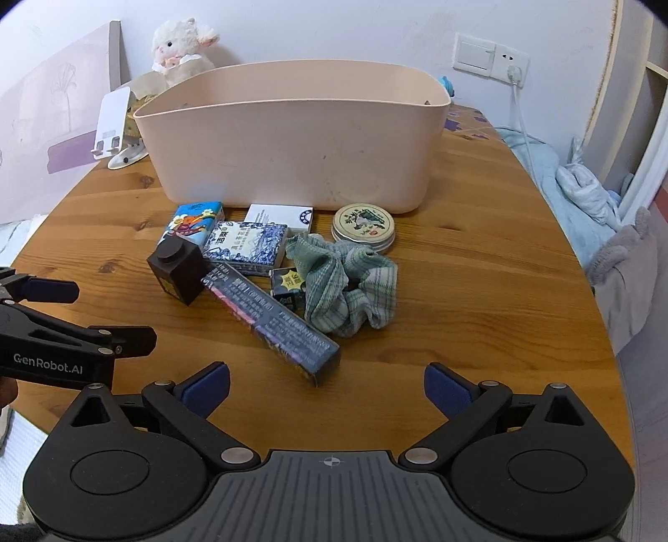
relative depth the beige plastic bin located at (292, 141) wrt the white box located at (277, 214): -49 mm
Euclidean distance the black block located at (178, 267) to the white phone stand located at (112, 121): 376 mm
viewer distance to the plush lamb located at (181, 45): 419 mm
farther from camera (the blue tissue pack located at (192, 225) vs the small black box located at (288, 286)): the blue tissue pack
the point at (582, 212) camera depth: 443 mm
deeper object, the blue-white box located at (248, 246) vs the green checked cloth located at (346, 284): the blue-white box
